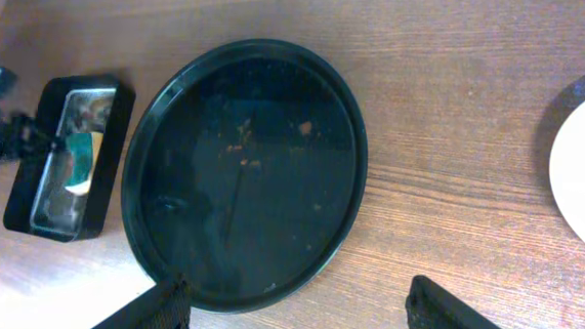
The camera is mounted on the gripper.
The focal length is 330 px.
**Which one is less deep in the scene, the spot at (181, 48) or the spot at (78, 56)?
A: the spot at (181, 48)
B: the spot at (78, 56)**
A

**Which one is less deep in the scene, the spot at (350, 132) or the spot at (27, 101)?
A: the spot at (350, 132)
B: the spot at (27, 101)**
A

**Which one is less deep in the scene, the spot at (121, 155) or the spot at (421, 140)?
A: the spot at (121, 155)
B: the spot at (421, 140)**
B

